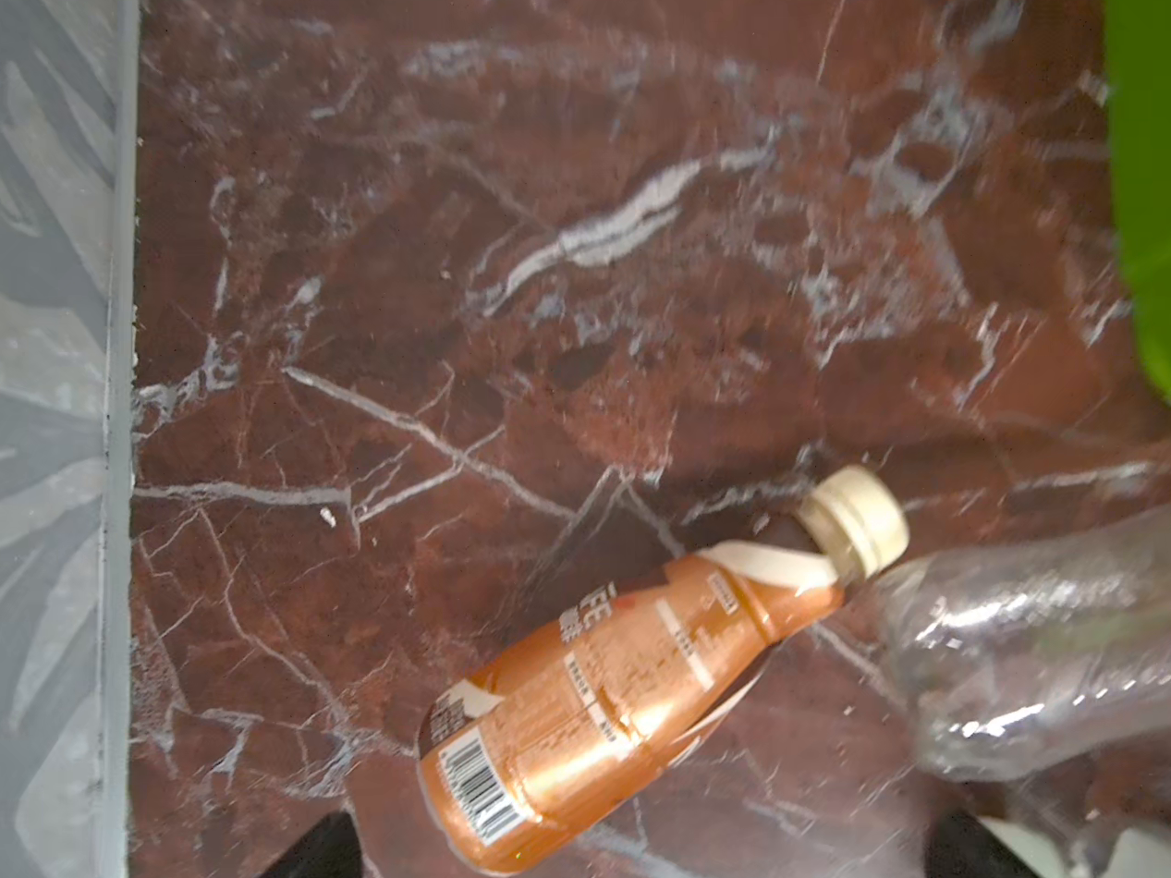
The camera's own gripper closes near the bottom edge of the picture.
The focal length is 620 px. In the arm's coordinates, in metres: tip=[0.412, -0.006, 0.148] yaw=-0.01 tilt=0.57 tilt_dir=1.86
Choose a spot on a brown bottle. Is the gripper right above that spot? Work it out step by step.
Brown bottle: pixel (628, 691)
Where the gripper would land: (697, 705)
Offset right in the picture ≈ -0.020 m
Offset up in the picture ≈ 0.004 m
Picture right, in the arm's axes = (cos(yaw), sin(yaw)) = (cos(-0.01), sin(-0.01)) = (1.000, -0.010)
Picture up, in the arm's axes = (-sin(yaw), cos(yaw)) = (0.010, 1.000)
Move = offset right * picture right + offset up * picture up = -0.020 * (1.000, -0.010) + 0.004 * (0.010, 1.000) = (-0.020, 0.004) m
Goal = tip + move = (0.412, -0.006) + (-0.020, 0.004) = (0.392, -0.002) m
Length of the move = sqrt((-0.020)^2 + 0.004^2) = 0.02040 m
Lined up (within 0.02 m)? 0.02040 >= 0.02, so no
